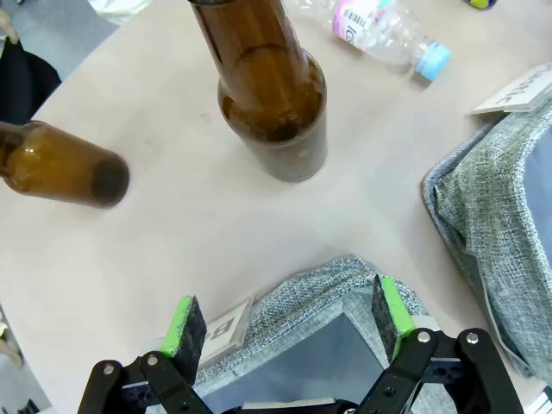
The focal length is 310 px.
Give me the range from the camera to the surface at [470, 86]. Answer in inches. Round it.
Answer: 9in
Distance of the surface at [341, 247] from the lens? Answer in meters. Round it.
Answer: 0.24m
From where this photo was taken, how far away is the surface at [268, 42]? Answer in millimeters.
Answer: 95mm
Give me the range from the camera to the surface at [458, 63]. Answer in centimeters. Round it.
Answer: 24cm
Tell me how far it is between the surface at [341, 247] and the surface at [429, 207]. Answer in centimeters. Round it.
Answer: 8cm
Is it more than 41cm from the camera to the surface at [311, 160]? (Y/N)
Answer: N
